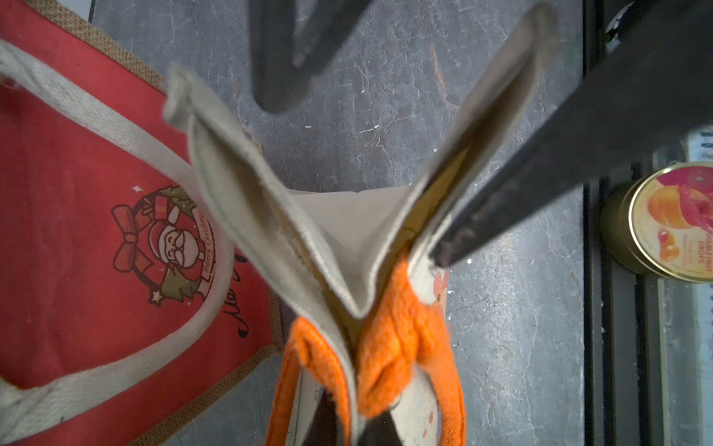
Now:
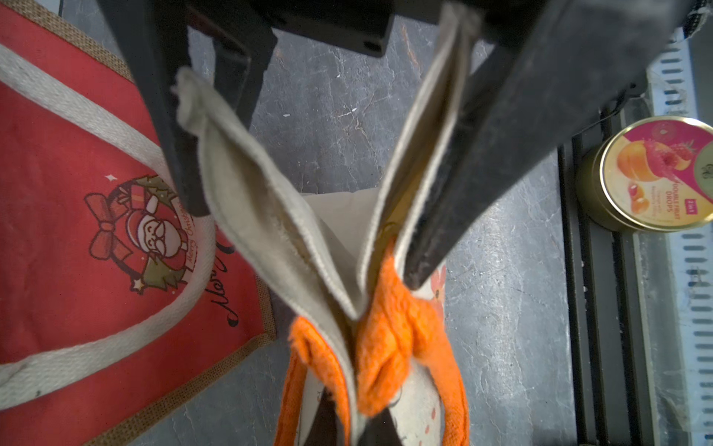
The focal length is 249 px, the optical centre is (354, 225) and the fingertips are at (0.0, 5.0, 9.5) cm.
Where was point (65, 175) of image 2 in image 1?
[95, 189]
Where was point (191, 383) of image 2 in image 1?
[202, 397]
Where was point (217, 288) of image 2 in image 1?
[230, 298]
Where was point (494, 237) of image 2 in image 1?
[512, 269]
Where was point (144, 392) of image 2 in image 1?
[158, 407]
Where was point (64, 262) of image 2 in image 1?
[90, 277]
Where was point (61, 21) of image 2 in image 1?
[101, 35]
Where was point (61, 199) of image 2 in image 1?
[90, 213]
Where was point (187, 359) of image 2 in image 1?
[199, 372]
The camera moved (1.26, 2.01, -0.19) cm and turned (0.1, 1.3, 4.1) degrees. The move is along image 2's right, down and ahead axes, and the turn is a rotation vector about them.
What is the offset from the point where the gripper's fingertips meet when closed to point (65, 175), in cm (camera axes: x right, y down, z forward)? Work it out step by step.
Same point in image 1: (95, 189)
Lens distortion: small
Without the rotation = (95, 189) rotated by (-0.1, -1.3, -4.1) degrees = (81, 208)
Shift in y = 208 − 175 = 33 px
Pixels from centre = 208 − 225 = -17 px
Depth = (focal length × move down − pixels from centre × move ahead) ÷ shift = (249 × 2.01 − (-17) × (-0.19)) ÷ 33 = (500.49 − 3.23) ÷ 33 = 497.26 ÷ 33 = 15.1 cm
Right of the camera ≈ -17.5 cm
Down from the camera ≈ -2.8 cm
Offset = (right, down, depth) − fingertips = (-17.5, -2.8, 15.1) − (0.0, 5.0, 9.5) = (-17.5, -7.8, 5.6) cm
Between the fingers? no
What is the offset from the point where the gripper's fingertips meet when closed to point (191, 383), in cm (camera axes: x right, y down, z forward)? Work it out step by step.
Same point in image 1: (202, 397)
Lens distortion: small
Without the rotation = (202, 397) rotated by (-0.1, -1.3, -4.1) degrees = (207, 411)
Shift in y = 411 − 383 = 28 px
Pixels from centre = 411 − 225 = 186 px
Depth = (focal length × move down − pixels from centre × move ahead) ÷ shift = (249 × 2.01 − 186 × (-0.19)) ÷ 28 = (500.49 − (-35.34)) ÷ 28 = 535.83 ÷ 28 = 19.1 cm
Right of the camera ≈ -12.5 cm
Down from the camera ≈ 11.4 cm
Offset = (right, down, depth) − fingertips = (-12.5, 11.4, 19.1) − (0.0, 5.0, 9.5) = (-12.5, 6.4, 9.6) cm
Between the fingers? no
